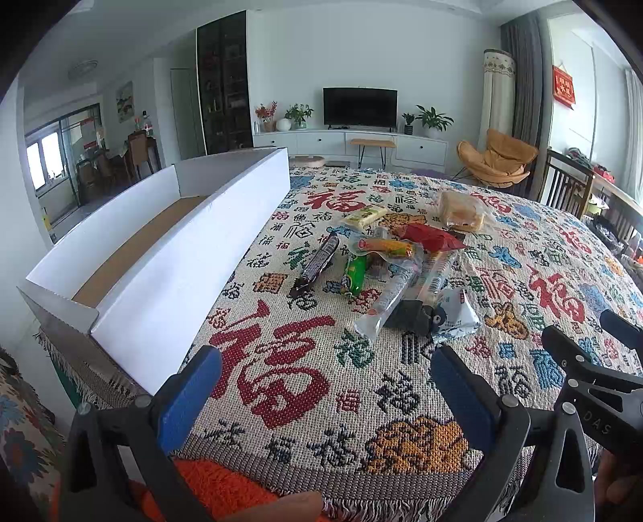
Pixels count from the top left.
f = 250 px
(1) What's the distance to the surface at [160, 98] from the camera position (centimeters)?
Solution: 254.7
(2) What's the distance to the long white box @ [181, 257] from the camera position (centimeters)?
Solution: 19.0
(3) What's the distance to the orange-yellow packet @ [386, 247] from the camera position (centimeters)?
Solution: 27.7
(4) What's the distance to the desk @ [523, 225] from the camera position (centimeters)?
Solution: 41.3
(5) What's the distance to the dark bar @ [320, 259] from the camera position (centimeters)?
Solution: 28.4
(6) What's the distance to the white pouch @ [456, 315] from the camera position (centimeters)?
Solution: 20.0
